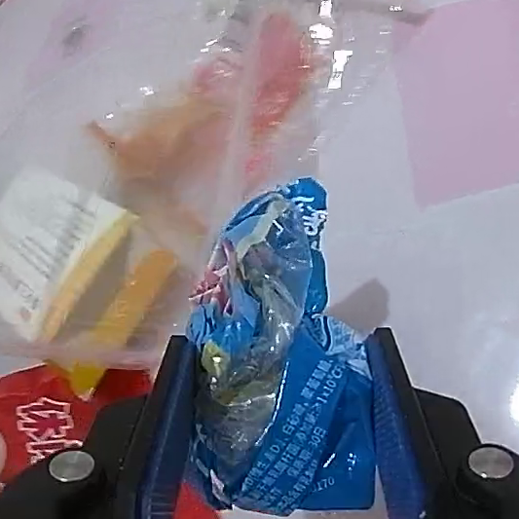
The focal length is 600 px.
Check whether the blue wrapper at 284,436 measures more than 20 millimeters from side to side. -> Yes.
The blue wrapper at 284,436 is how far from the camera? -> 113 millimeters.
